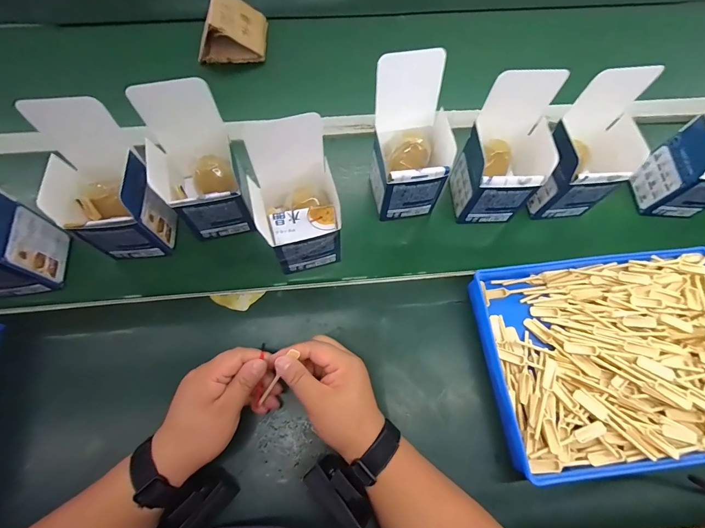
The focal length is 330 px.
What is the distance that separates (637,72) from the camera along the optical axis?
1.231ft

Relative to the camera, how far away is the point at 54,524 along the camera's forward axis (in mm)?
295

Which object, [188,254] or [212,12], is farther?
[212,12]

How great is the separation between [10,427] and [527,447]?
1.926 feet

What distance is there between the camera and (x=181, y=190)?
0.406 metres

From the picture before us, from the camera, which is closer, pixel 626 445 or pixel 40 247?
pixel 626 445

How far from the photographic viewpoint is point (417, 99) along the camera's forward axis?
41.0 centimetres

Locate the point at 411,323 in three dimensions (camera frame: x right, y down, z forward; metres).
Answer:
(0.076, 0.078, 0.432)

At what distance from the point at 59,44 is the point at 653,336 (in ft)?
3.735

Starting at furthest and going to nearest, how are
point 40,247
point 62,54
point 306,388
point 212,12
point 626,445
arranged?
point 62,54 → point 212,12 → point 40,247 → point 626,445 → point 306,388

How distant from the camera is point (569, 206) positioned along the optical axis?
1.564ft

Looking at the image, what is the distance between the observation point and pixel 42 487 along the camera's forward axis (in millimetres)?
386

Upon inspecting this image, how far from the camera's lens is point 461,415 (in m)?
0.395

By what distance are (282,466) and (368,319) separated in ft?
0.627

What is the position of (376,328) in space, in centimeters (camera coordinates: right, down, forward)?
(3.0, 8.3, 42.7)

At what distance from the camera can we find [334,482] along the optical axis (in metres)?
0.320

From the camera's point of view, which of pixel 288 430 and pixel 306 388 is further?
pixel 288 430

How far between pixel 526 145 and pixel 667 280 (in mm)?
245

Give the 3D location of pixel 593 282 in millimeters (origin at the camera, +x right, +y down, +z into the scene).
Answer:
(312, 24, 434)

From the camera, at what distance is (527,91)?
0.384 meters

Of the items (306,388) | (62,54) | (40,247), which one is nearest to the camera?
(306,388)

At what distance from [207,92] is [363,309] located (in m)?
0.306

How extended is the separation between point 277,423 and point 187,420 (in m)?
0.108
